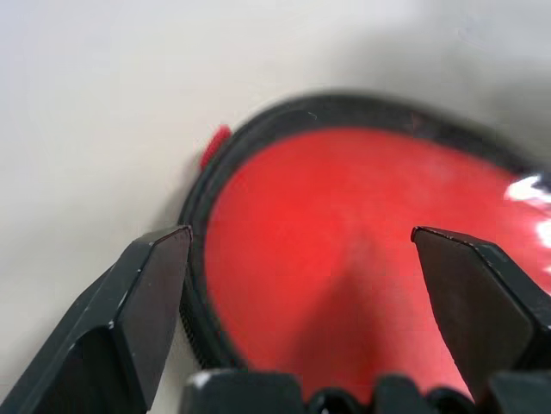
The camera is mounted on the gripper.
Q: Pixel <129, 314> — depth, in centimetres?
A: 6.2 cm.
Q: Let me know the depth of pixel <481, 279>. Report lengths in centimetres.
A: 7.1 cm.
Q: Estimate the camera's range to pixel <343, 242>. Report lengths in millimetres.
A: 130 mm.
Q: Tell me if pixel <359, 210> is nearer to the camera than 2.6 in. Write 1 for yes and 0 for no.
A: 0
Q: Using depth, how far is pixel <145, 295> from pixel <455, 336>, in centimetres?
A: 7.1 cm.
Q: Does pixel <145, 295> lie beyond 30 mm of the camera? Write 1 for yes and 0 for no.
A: 1
